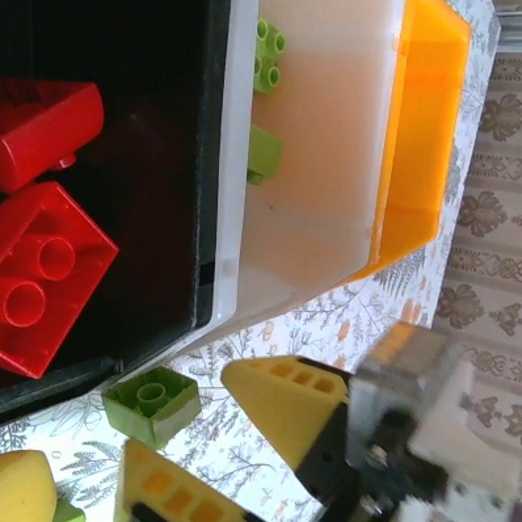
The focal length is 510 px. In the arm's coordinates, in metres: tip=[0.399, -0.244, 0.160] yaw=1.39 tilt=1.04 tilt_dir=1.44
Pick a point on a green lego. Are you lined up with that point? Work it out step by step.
Green lego: pixel (152, 405)
Spot straight below the gripper: (8, 345)
Gap right in the image ≈ 0.064 m
Gap up in the image ≈ -0.070 m
Image right, in the arm's axes = (cos(yaw), sin(yaw)) = (cos(1.39), sin(1.39)) = (0.180, 0.984)
Image up, in the arm's axes = (-sin(yaw), cos(yaw)) = (-0.984, 0.180)
Move = gap right * image right + gap up * image up = 0.064 * (0.180, 0.984) + (-0.070) * (-0.984, 0.180) = (0.080, 0.050) m
New position = tip + move = (0.399, -0.244) + (0.080, 0.050) = (0.479, -0.194) m
Distance to move = sqrt(0.080^2 + 0.050^2) = 0.094 m
Lined up (within 0.02 m)? 0.094 >= 0.02, so no
